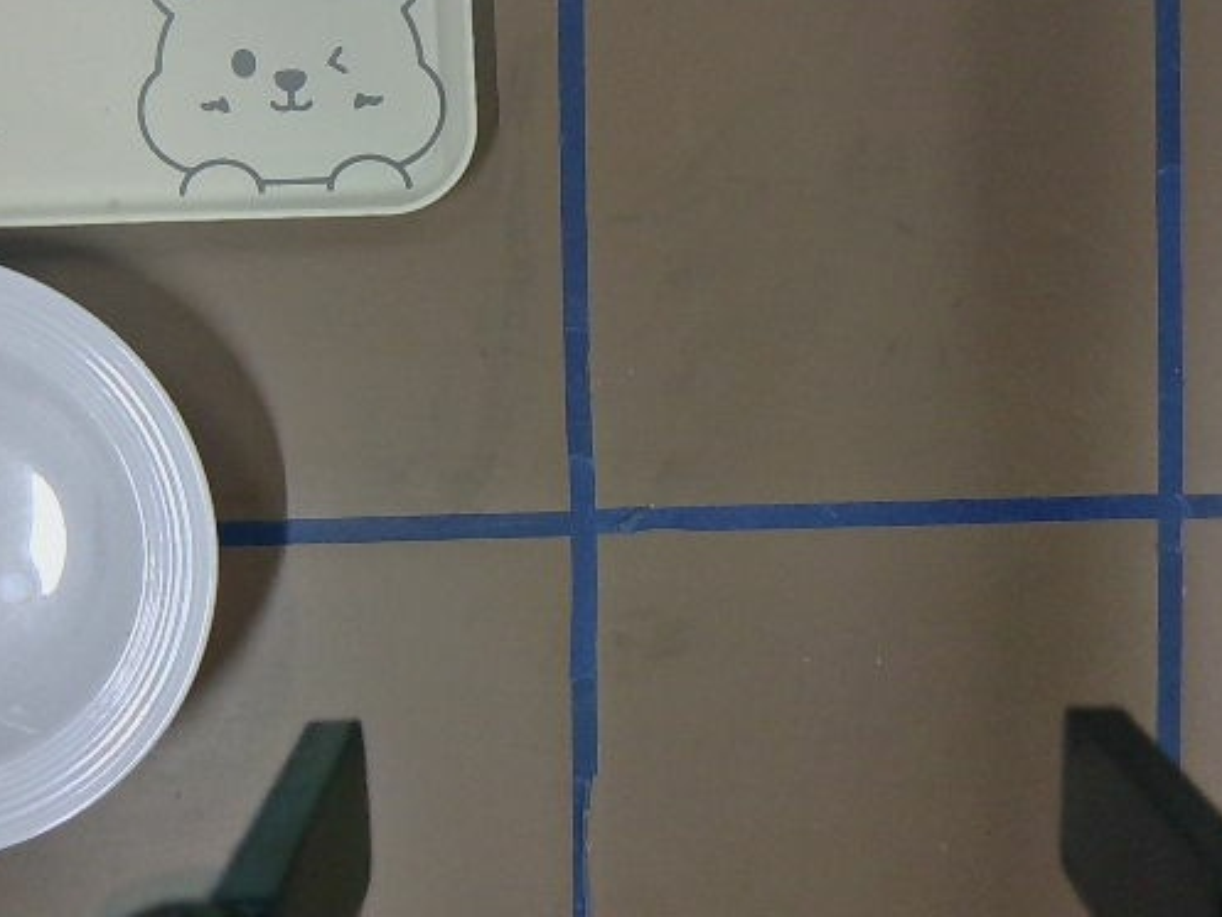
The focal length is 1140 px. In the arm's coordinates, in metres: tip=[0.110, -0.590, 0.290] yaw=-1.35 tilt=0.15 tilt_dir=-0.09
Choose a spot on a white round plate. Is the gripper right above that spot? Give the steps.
White round plate: at (23, 542)
Where the gripper would land: (623, 493)
Gap right in the picture ≈ -0.231 m
Gap up in the picture ≈ -0.013 m
Picture right, in the arm's axes = (cos(yaw), sin(yaw)) = (cos(-1.35), sin(-1.35)) = (0.219, -0.976)
Picture up, in the arm's axes = (-sin(yaw), cos(yaw)) = (0.976, 0.219)
Move = gap right × picture right + gap up × picture up = -0.231 × (0.219, -0.976) + (-0.013) × (0.976, 0.219) = (-0.063, 0.223) m
New position = tip + move = (0.110, -0.590) + (-0.063, 0.223) = (0.047, -0.367) m
Length of the move = √((-0.063)² + 0.223²) = 0.232 m
Lined up (within 0.02 m)? 0.232 ≥ 0.02, so no
